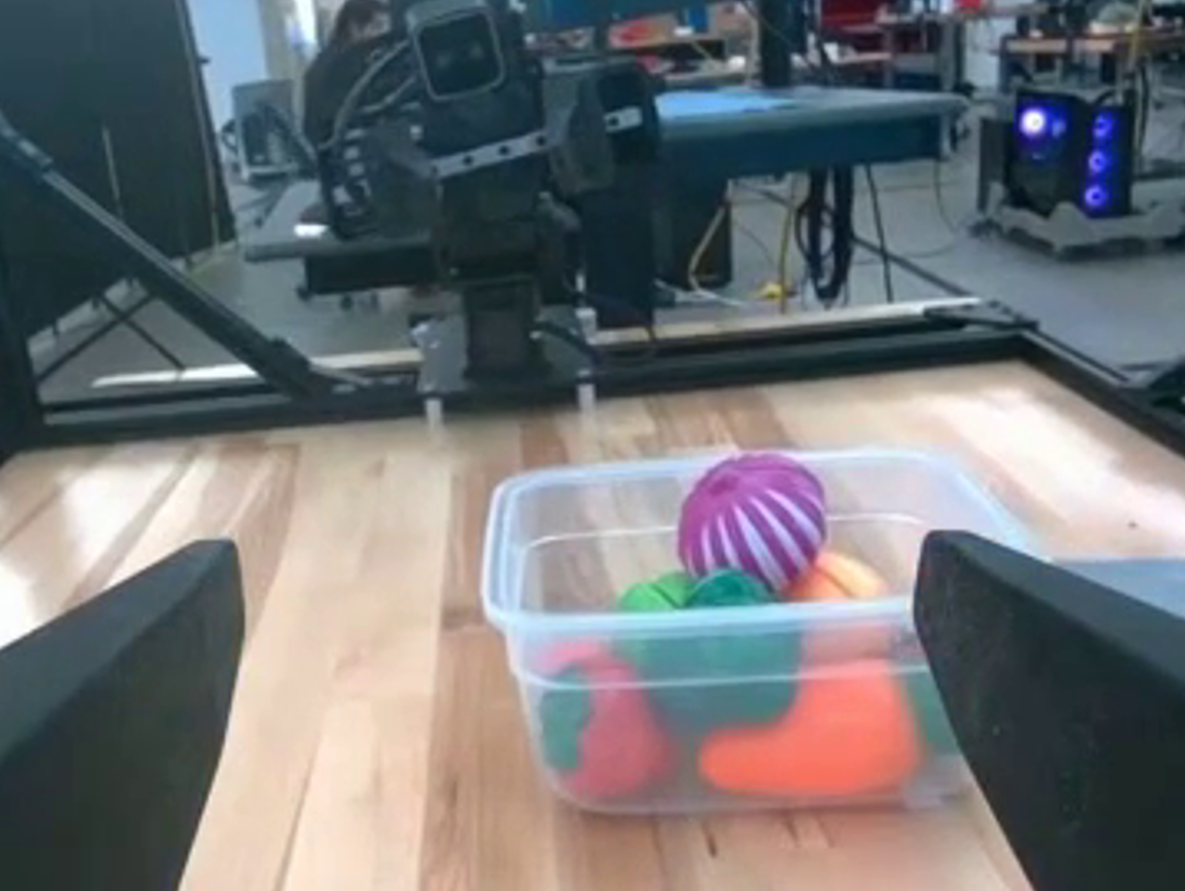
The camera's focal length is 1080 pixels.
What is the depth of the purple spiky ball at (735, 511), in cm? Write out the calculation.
Real size ~ 5.1 cm
Edge pixels: (682, 500), (827, 532)
Size in the image = sqrt((827 - 682)**2 + (532 - 500)**2) = 148 px
Distance from the camera = focal length * real size / size in the image = 1080 * 5.1 / 148 = 37.2 cm
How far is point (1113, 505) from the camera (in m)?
0.54
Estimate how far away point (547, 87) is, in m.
0.58
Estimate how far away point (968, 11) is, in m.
4.47
